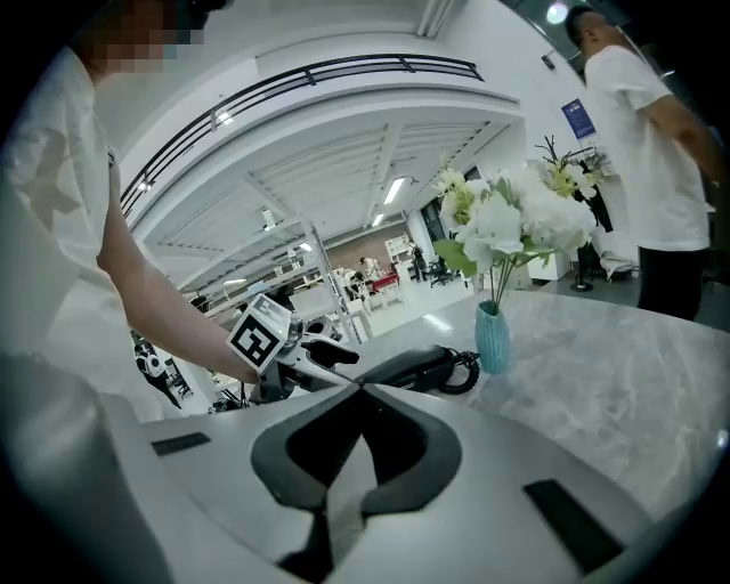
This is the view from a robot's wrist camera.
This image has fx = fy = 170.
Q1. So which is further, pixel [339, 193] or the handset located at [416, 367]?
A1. That's pixel [339, 193].

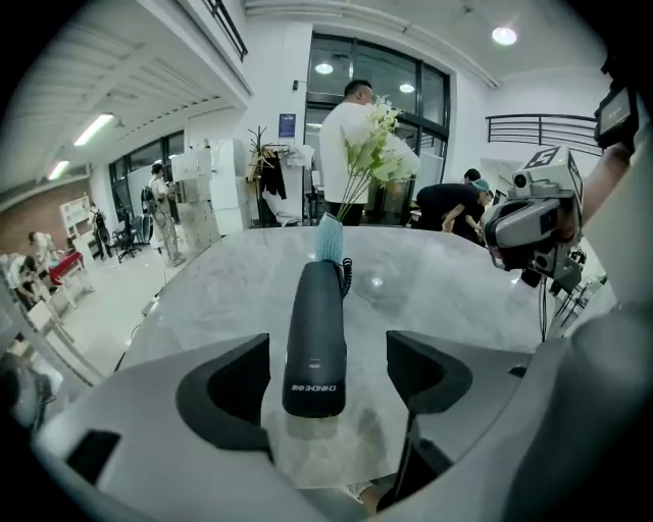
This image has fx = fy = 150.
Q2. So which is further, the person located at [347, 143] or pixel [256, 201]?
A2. That's pixel [256, 201].

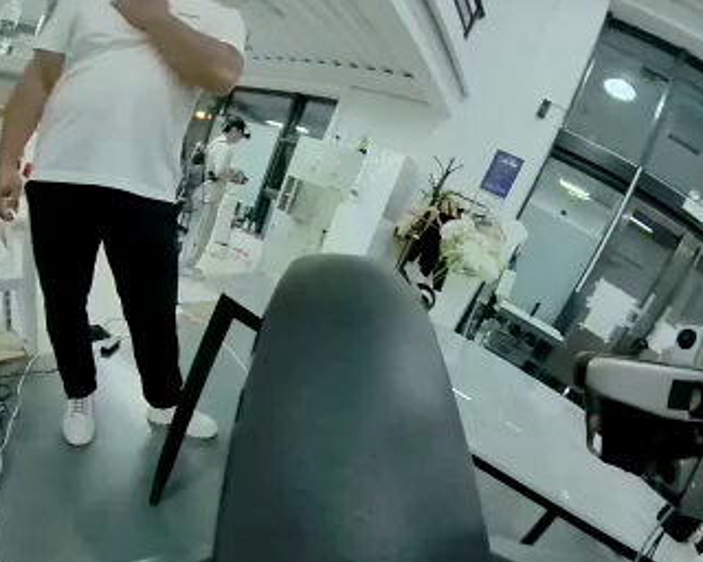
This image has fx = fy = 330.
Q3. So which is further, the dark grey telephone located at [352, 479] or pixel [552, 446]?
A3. That's pixel [552, 446].

